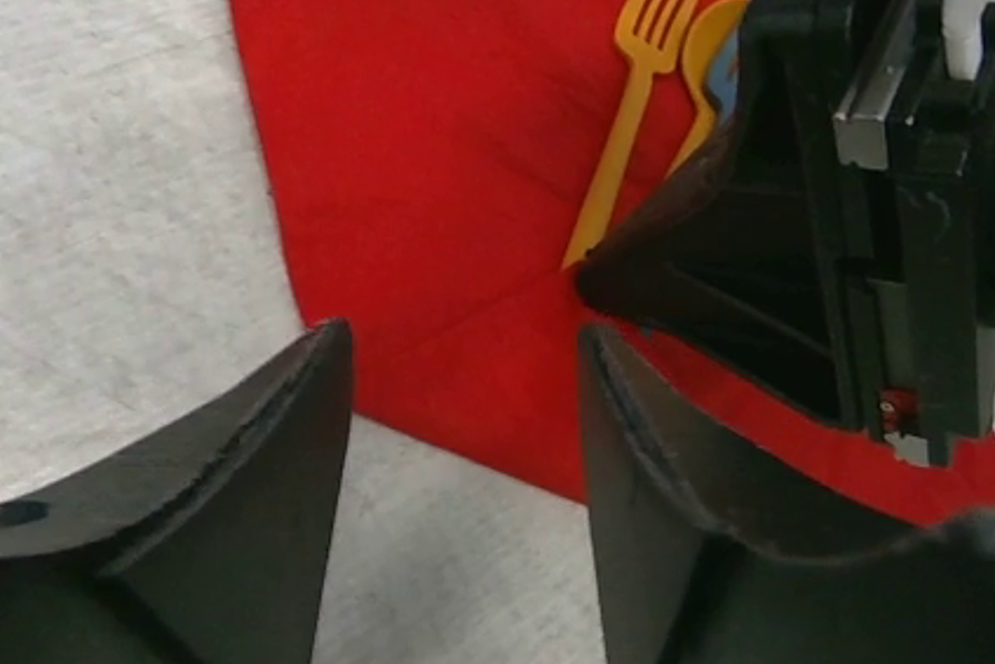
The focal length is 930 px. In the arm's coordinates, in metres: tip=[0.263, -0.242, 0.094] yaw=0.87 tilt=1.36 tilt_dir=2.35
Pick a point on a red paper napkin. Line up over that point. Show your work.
Red paper napkin: at (437, 99)
Where the gripper would land: (343, 441)
Error right in the picture ≈ 0.016 m
Error up in the picture ≈ 0.097 m
Picture right, in the arm's axes = (cos(yaw), sin(yaw)) = (cos(0.87), sin(0.87)) = (0.645, 0.764)
Picture up, in the arm's axes = (-sin(yaw), cos(yaw)) = (-0.764, 0.645)
Move = error right × picture right + error up × picture up = 0.016 × (0.645, 0.764) + 0.097 × (-0.764, 0.645) = (-0.064, 0.075) m
New position = tip + move = (0.263, -0.242) + (-0.064, 0.075) = (0.199, -0.167) m
Length of the move = √((-0.064)² + 0.075²) = 0.099 m
Already lined up (within 0.02 m)? 0.099 ≥ 0.02, so no
